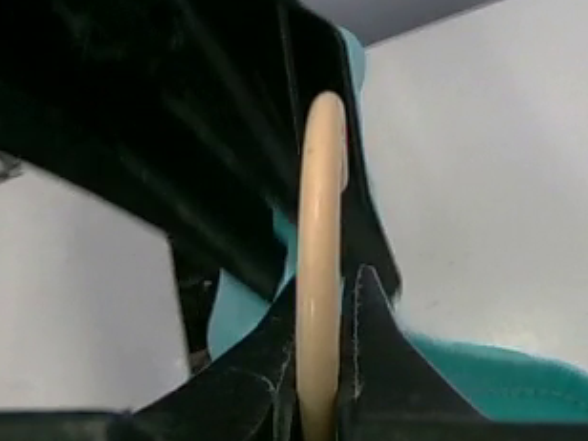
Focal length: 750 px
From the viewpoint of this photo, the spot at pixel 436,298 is 55.7 centimeters away.
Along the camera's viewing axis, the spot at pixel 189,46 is 16.3 centimeters out.
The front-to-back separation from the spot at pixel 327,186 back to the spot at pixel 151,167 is 5.7 centimeters.
